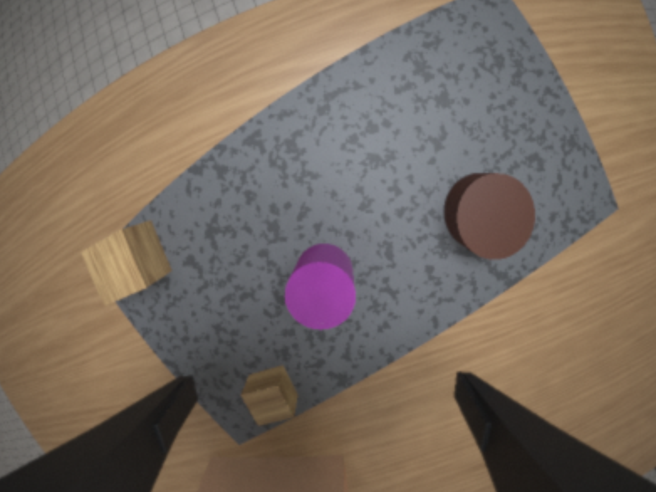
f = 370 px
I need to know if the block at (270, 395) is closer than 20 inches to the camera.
Yes.
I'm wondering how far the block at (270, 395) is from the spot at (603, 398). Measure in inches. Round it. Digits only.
13
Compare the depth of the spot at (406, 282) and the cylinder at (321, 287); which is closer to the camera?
cylinder at (321, 287)
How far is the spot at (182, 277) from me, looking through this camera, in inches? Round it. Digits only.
10
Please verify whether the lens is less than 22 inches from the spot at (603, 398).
Yes.
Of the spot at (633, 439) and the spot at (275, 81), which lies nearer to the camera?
spot at (275, 81)
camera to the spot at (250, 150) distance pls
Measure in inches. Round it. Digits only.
9
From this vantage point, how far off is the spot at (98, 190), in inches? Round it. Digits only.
10
